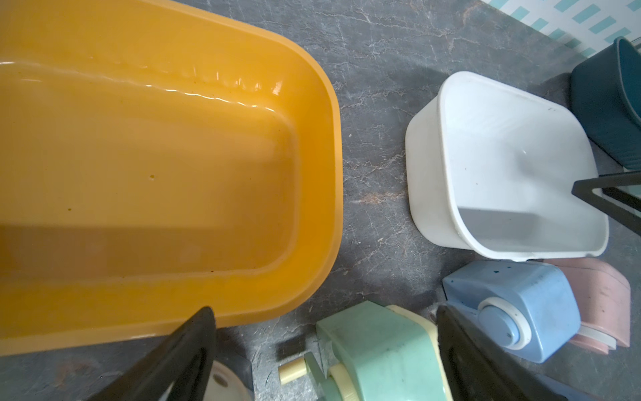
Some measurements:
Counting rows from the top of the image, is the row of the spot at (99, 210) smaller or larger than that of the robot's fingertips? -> smaller
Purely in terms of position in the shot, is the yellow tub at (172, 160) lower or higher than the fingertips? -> higher
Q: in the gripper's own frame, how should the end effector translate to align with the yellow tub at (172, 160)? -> left by 113 millimeters, up by 33 millimeters
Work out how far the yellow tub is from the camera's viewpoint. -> 168 millimeters
